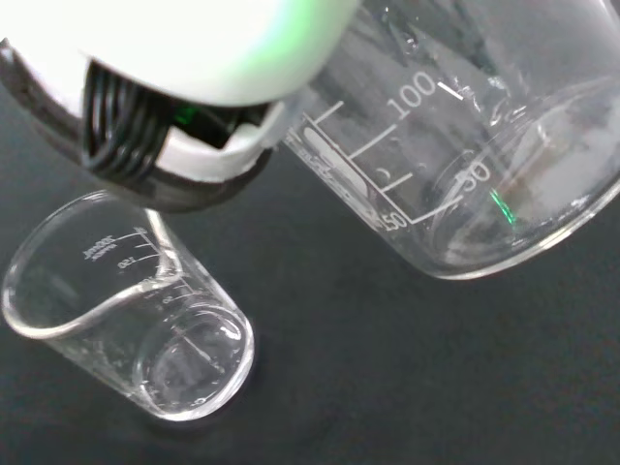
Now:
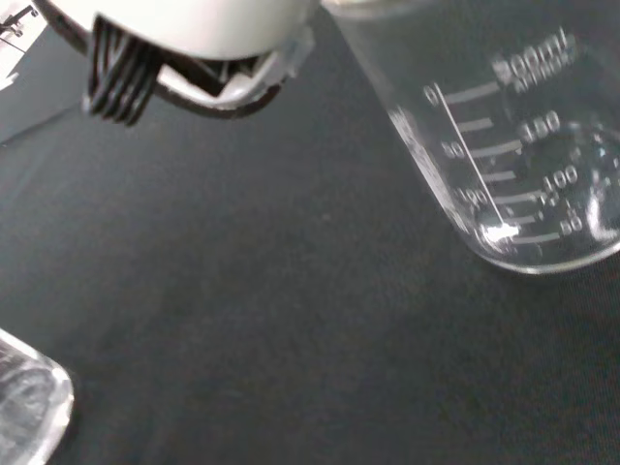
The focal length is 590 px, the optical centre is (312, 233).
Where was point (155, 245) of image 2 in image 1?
[322, 216]
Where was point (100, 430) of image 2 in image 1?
[290, 383]
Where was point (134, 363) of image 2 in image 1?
[317, 330]
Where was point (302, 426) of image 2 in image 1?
[505, 434]
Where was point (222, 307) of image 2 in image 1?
[408, 302]
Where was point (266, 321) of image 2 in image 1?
[458, 328]
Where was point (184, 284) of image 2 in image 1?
[362, 266]
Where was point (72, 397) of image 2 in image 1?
[254, 345]
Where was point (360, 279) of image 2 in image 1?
[556, 316]
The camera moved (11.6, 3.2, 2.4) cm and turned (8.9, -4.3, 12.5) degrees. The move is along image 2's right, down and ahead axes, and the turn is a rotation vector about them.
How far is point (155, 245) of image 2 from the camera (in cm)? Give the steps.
Same point in image 1: (322, 216)
Lens distortion: small
With the camera's turn undone = (322, 216) rotated by (-8.9, 4.3, -12.5) degrees = (372, 301)
Shift in x = 372 - 155 = 217 px
Pixels from centre = 372 - 312 = 60 px
Depth = (focal length * move right - pixels from centre * move ahead) / shift = (590 * 11.6 - 60 * 2.4) / 217 = (6844 - 144) / 217 = 6700 / 217 = 30.9 cm
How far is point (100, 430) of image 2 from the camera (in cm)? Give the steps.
Same point in image 1: (290, 383)
Lens distortion: small
With the camera's turn undone = (290, 383) rotated by (-8.9, 4.3, -12.5) degrees = (379, 482)
Shift in x = 379 - 100 = 279 px
Pixels from centre = 379 - 312 = 67 px
Depth = (focal length * move right - pixels from centre * move ahead) / shift = (590 * 11.6 - 67 * 2.4) / 279 = (6844 - 160.8) / 279 = 6683.2 / 279 = 24.0 cm
